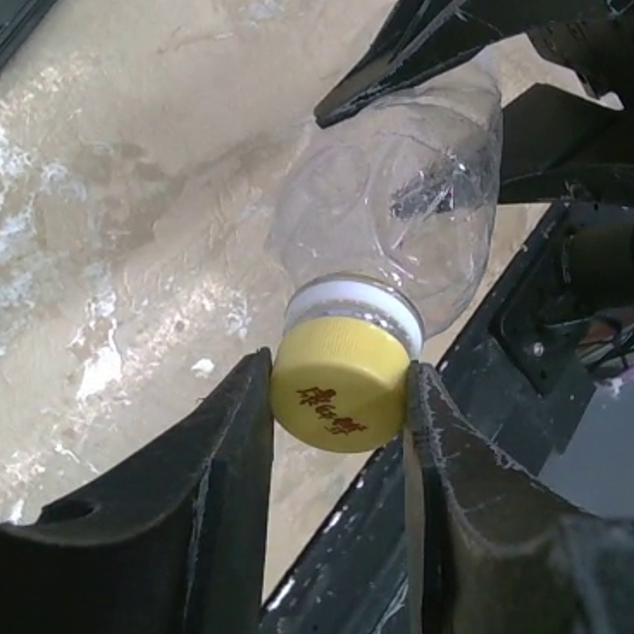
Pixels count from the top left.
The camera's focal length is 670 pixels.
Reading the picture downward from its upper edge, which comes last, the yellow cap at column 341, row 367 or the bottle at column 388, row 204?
The yellow cap

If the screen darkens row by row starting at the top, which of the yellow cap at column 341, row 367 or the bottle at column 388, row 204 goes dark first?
The bottle

